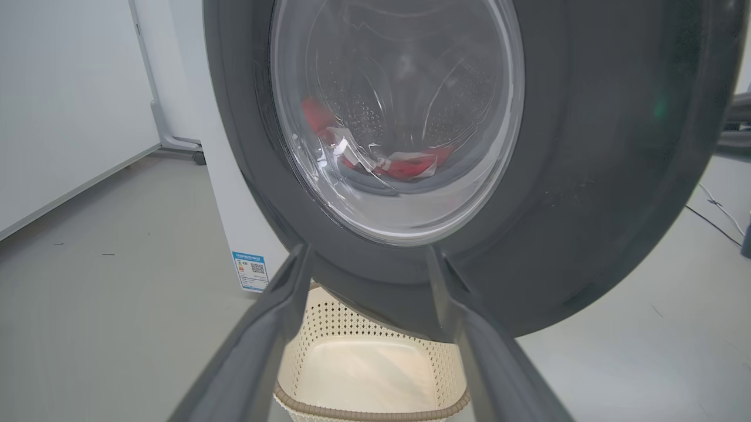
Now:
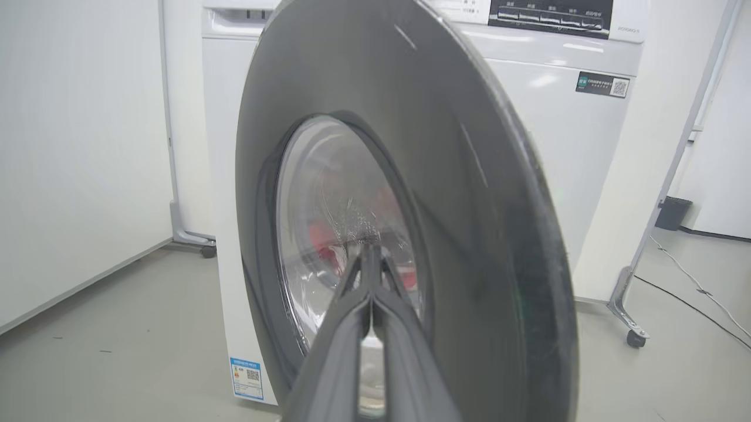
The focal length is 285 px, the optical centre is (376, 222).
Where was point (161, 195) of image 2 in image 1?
[139, 95]
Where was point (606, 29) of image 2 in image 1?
out of view
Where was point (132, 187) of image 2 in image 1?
[103, 84]
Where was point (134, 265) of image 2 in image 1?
[125, 172]
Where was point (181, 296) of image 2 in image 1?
[178, 202]
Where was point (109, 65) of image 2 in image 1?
out of view
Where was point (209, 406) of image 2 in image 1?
[217, 299]
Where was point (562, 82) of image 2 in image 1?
out of view
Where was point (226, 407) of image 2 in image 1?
[234, 300]
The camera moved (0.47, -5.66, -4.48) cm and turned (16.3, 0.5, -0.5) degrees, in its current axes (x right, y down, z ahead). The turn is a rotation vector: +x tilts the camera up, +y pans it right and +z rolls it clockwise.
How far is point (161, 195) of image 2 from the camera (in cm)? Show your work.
In image 1: (139, 95)
Lens distortion: too large to triangulate
Depth ≈ 99.5 cm
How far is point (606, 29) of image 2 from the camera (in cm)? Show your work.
In image 1: out of view, so can't triangulate
Depth ≈ 30.1 cm
